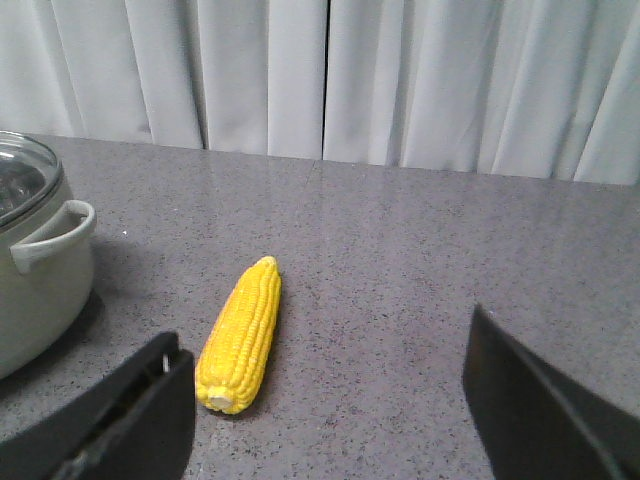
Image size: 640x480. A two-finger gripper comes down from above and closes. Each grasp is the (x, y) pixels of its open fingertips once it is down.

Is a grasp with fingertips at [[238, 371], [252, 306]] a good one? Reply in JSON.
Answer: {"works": false, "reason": "too_narrow"}

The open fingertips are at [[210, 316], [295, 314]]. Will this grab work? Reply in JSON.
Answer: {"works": true}

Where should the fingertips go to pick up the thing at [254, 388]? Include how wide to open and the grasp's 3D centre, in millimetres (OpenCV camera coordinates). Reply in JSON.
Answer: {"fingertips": [[199, 326], [298, 331]], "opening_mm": 88, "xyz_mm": [-60, 89, 438]}

